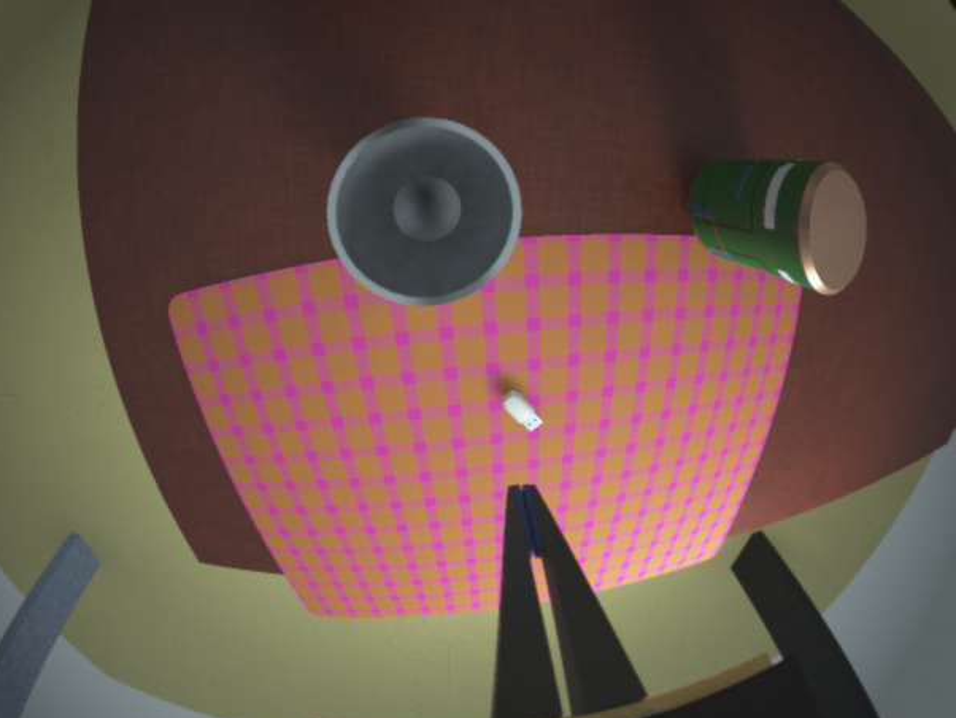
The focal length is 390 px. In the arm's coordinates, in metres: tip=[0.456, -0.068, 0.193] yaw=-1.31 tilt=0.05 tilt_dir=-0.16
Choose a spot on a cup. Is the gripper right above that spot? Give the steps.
Cup: pixel (424, 212)
Going straight down, the gripper lands at: (479, 354)
Error right in the picture ~ -0.035 m
Error up in the picture ~ 0.094 m
Picture right, in the arm's axes = (cos(yaw), sin(yaw)) = (cos(-1.31), sin(-1.31)) = (0.258, -0.966)
Picture up, in the arm's axes = (-sin(yaw), cos(yaw)) = (0.966, 0.258)
Move = error right * picture right + error up * picture up = -0.035 * (0.258, -0.966) + 0.094 * (0.966, 0.258) = (0.082, 0.058) m
Target = tip + move = (0.456, -0.068) + (0.082, 0.058) = (0.538, -0.010) m
Distance to move = sqrt(0.082**2 + 0.058**2) = 0.100 m
Lined up (within 0.02 m)? 0.100 >= 0.02, so no
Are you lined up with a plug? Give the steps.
Plug: pixel (521, 410)
Going straight down, the gripper lands at: (479, 354)
Error right in the picture ~ 0.030 m
Error up in the picture ~ -0.039 m
Picture right, in the arm's axes = (cos(yaw), sin(yaw)) = (cos(-1.31), sin(-1.31)) = (0.258, -0.966)
Picture up, in the arm's axes = (-sin(yaw), cos(yaw)) = (0.966, 0.258)
Move = error right * picture right + error up * picture up = 0.030 * (0.258, -0.966) + (-0.039) * (0.966, 0.258) = (-0.030, -0.039) m
Target = tip + move = (0.456, -0.068) + (-0.030, -0.039) = (0.426, -0.107) m
Distance to move = sqrt((-0.030)**2 + (-0.039)**2) = 0.049 m
Lined up (within 0.02 m)? 0.049 >= 0.02, so no
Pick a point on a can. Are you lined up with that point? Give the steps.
Can: pixel (782, 218)
Going straight down, the gripper lands at: (479, 354)
Error right in the picture ~ 0.145 m
Error up in the picture ~ 0.113 m
Picture right, in the arm's axes = (cos(yaw), sin(yaw)) = (cos(-1.31), sin(-1.31)) = (0.258, -0.966)
Picture up, in the arm's axes = (-sin(yaw), cos(yaw)) = (0.966, 0.258)
Move = error right * picture right + error up * picture up = 0.145 * (0.258, -0.966) + 0.113 * (0.966, 0.258) = (0.147, -0.111) m
Target = tip + move = (0.456, -0.068) + (0.147, -0.111) = (0.603, -0.179) m
Distance to move = sqrt(0.147**2 + (-0.111)**2) = 0.184 m
Lined up (within 0.02 m)? 0.184 >= 0.02, so no
